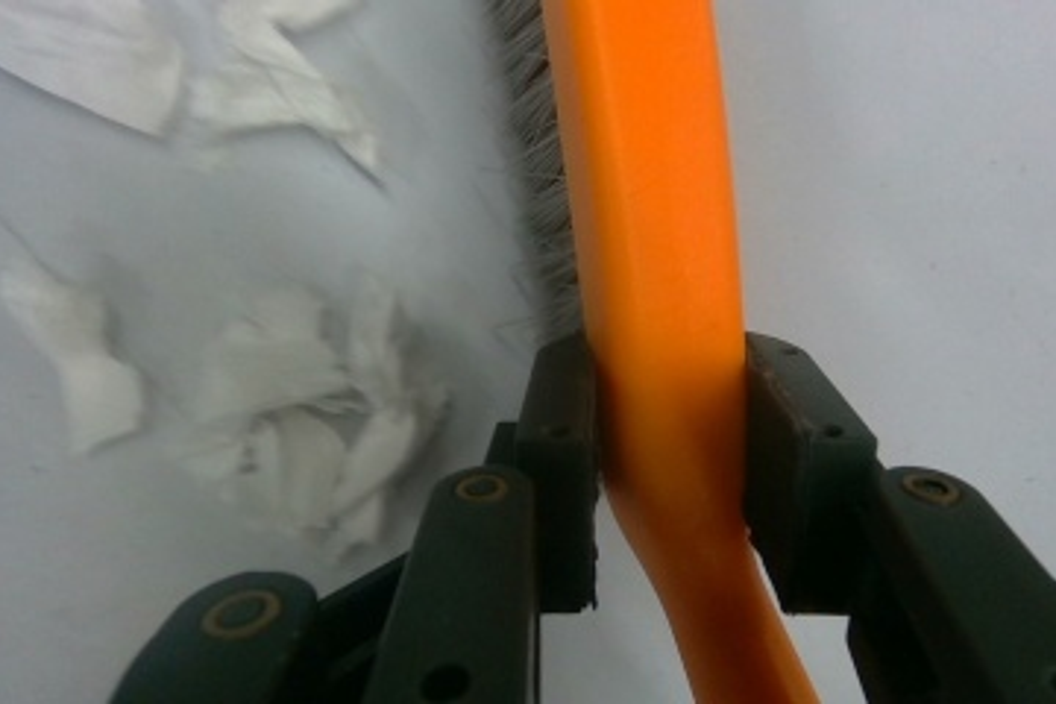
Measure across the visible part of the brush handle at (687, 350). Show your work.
Actual size ≈ 2.2 cm
Edge pixels: (595, 365), (743, 342)
Apparent size = √((743 - 595)² + (365 - 342)²) = 150 px
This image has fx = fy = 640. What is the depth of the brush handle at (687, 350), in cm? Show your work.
Depth = focal length · actual size / apparent size = 640 · 2.2 / 150 = 9.4 cm
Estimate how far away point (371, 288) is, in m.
0.152
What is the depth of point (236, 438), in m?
0.149
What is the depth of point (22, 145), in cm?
14.0
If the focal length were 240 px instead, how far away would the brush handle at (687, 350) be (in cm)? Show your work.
Depth = focal length · actual size / apparent size = 240 · 2.2 / 150 = 3.5 cm
